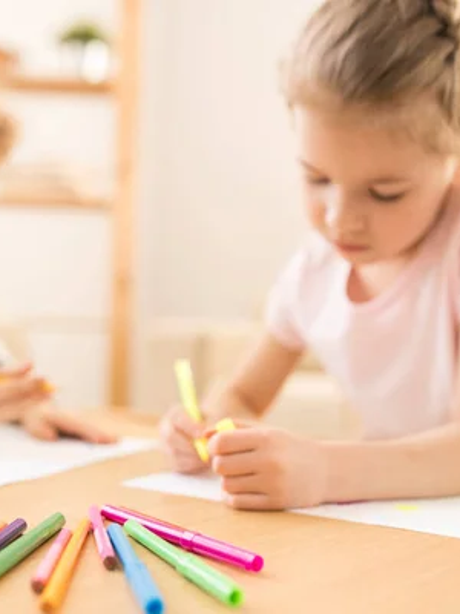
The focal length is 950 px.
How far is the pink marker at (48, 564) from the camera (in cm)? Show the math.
Edge pixels: (67, 528), (33, 591)
Physical size across the line of sight ≈ 3.6 cm
Size in the image = √((67 - 33)² + (591 - 528)²) = 72 px
Distance = focal length · physical size / size in the image = 950 · 3.6 / 72 = 47.5 cm
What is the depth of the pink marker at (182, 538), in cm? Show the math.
Edge pixels: (101, 510), (263, 566)
Physical size across the line of sight ≈ 9.6 cm
Size in the image = √((263 - 101)² + (566 - 510)²) = 171 px
Distance = focal length · physical size / size in the image = 950 · 9.6 / 171 = 53.3 cm
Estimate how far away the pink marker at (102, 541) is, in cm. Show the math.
Edge pixels: (91, 506), (112, 570)
Physical size across the line of sight ≈ 3.8 cm
Size in the image = √((112 - 91)² + (570 - 506)²) = 67 px
Distance = focal length · physical size / size in the image = 950 · 3.8 / 67 = 53.9 cm
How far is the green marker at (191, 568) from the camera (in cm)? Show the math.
Edge pixels: (124, 523), (242, 602)
Physical size across the line of sight ≈ 7.3 cm
Size in the image = √((242 - 124)² + (602 - 523)²) = 142 px
Distance = focal length · physical size / size in the image = 950 · 7.3 / 142 = 48.8 cm
